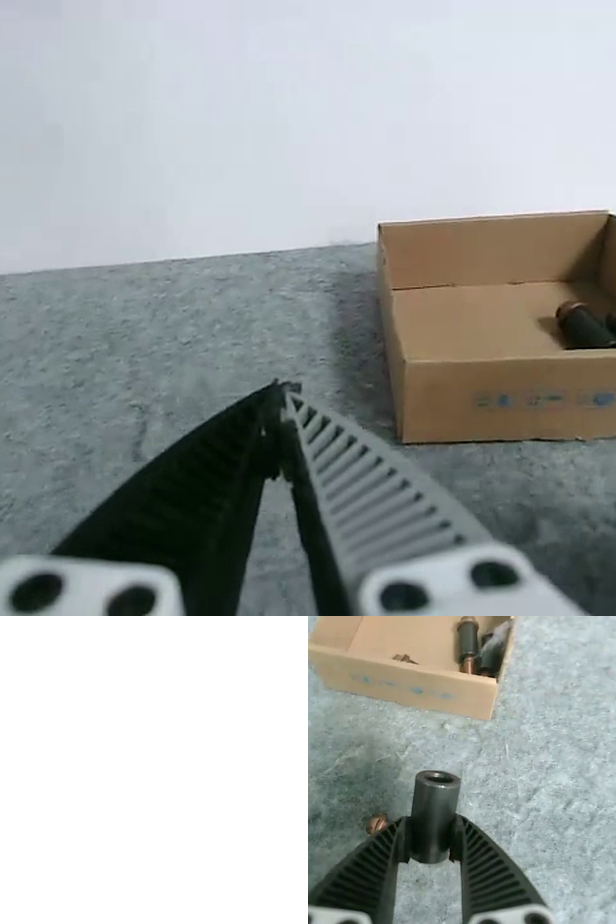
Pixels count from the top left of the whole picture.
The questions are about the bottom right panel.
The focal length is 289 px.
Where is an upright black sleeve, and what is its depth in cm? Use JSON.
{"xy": [435, 802], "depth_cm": 12.0}
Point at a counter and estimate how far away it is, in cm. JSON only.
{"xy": [566, 777], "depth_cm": 22.5}
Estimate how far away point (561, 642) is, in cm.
27.3
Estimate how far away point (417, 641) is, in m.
0.28
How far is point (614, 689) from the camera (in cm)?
25.1
